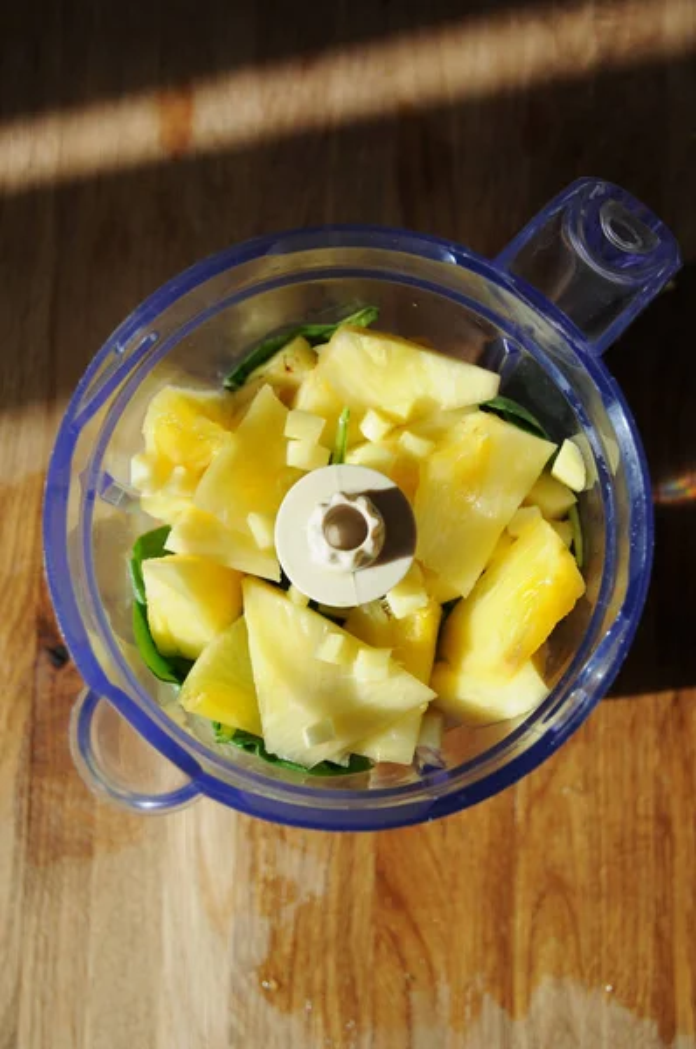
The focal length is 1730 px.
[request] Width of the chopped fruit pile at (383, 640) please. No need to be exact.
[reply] About 13 centimetres across.
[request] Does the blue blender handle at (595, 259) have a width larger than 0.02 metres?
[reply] Yes
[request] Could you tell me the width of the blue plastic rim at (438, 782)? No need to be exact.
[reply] I'd put it at 18 centimetres.
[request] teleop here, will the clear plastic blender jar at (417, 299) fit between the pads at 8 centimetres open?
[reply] No
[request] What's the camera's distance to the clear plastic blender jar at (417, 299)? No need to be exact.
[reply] Maybe 54 centimetres.
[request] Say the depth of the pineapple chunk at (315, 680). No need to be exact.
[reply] I'd say 49 centimetres.
